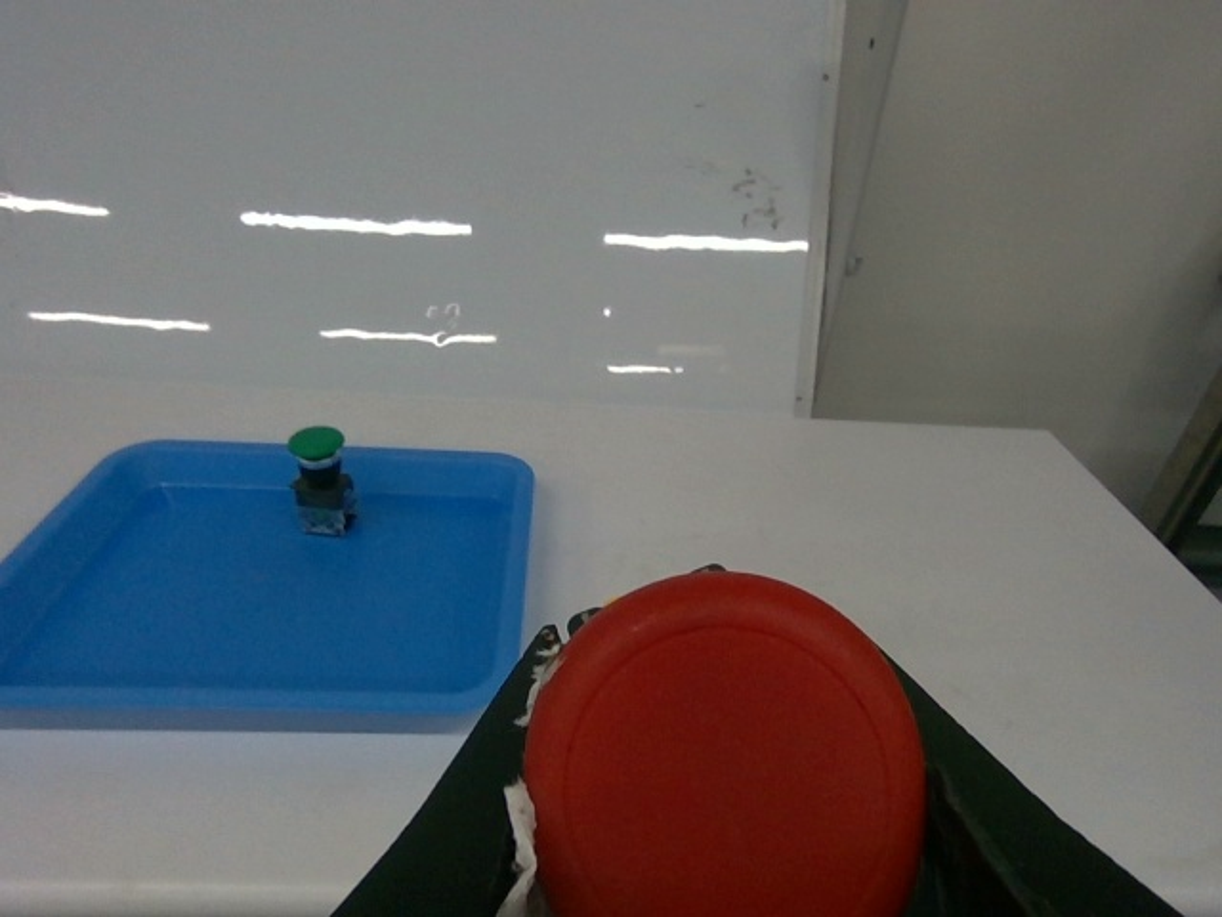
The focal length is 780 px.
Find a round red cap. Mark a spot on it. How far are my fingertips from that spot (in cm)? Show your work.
Where the fingertips would meet: pixel (697, 658), depth ≈ 10.0 cm
Round red cap: pixel (728, 765), depth ≈ 6.6 cm
Ahead = object depth - fingertip depth = 6.6 - 10.0 = -3.4 cm
Right of the fingertips ≈ 0.0 cm
Down from the fingertips ≈ 0.2 cm
Straight-line distance = √(ahead² + right² + down²) = √((-3.4)² + 0.0² + 0.2²) = 3.4 cm
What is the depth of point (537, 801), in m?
0.066
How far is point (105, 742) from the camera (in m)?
0.422
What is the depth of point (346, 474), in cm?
56.0
